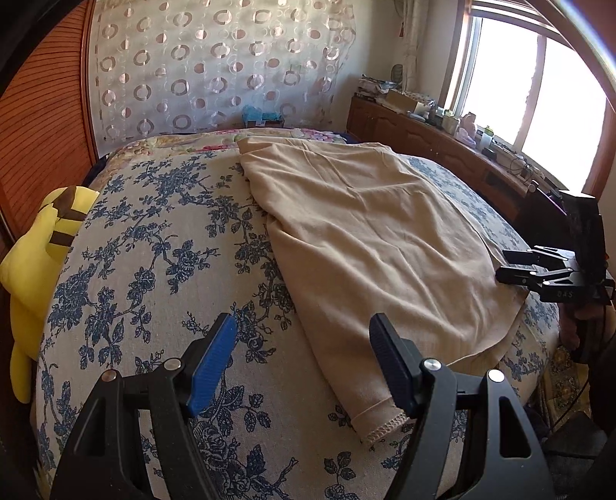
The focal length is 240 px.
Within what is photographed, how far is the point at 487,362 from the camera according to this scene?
13.5cm

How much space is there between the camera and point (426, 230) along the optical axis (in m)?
0.227

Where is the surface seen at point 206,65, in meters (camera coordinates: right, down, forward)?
(-0.734, -1.495, 1.273)

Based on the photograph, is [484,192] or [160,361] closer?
[160,361]

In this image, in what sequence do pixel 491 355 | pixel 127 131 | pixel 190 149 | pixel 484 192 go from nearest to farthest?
1. pixel 491 355
2. pixel 190 149
3. pixel 484 192
4. pixel 127 131

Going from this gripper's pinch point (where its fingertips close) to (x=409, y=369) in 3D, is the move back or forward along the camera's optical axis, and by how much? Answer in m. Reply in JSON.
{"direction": "back", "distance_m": 0.061}

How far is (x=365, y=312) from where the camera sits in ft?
0.470

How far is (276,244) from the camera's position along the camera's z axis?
0.613 feet

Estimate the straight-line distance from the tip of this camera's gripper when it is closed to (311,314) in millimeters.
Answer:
16

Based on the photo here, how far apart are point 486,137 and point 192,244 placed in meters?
1.872

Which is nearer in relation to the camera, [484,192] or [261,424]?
[261,424]

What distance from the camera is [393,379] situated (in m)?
0.076

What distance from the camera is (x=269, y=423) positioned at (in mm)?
104

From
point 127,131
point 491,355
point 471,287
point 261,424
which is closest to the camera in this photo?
point 261,424

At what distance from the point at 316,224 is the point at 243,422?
15.8 cm

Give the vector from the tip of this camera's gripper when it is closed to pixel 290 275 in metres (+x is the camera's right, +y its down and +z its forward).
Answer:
(-0.008, -0.023, 0.036)

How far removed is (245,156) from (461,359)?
1.054ft

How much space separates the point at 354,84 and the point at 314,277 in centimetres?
236.7

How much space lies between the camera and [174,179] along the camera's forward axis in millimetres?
256

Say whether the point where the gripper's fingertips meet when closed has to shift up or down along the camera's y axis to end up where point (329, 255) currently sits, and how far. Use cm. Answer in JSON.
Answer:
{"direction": "up", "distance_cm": 3.7}

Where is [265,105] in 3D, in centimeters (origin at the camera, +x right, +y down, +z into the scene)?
(-31.2, -129.8, 169.9)

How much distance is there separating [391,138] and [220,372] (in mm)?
1971

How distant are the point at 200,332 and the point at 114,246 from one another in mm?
128

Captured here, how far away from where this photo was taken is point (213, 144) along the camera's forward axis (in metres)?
0.970

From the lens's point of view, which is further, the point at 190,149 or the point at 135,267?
the point at 190,149

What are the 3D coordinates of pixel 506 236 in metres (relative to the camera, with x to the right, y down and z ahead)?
(0.348, -0.038, 0.293)

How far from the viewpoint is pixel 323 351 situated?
0.433 feet
